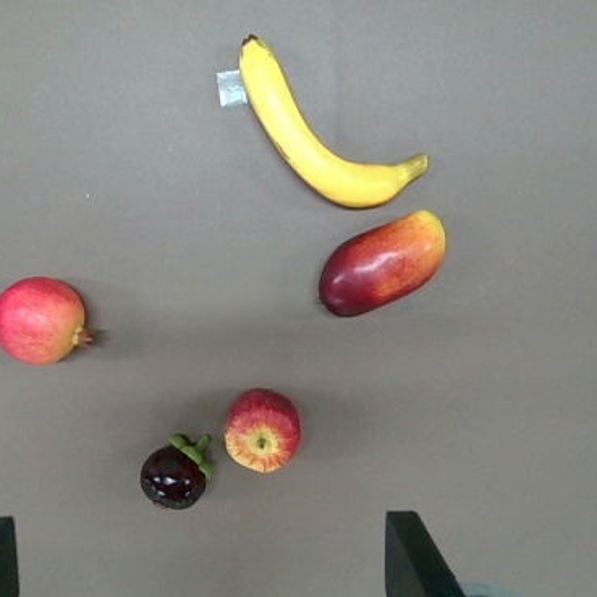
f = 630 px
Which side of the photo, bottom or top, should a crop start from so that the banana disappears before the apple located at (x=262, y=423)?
top

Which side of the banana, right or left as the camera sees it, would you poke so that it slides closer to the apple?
right

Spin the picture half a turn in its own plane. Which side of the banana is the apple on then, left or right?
right

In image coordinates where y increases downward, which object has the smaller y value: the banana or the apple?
the banana

